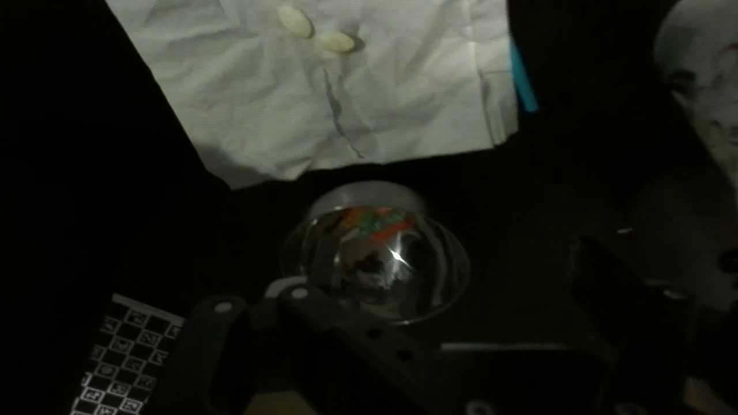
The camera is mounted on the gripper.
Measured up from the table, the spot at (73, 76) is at 0.0 centimetres.
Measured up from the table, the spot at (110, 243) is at 2.6 centimetres.
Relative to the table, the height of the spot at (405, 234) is 1.9 centimetres.
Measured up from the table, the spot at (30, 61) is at 0.0 centimetres.
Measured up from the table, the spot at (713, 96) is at 6.9 centimetres.
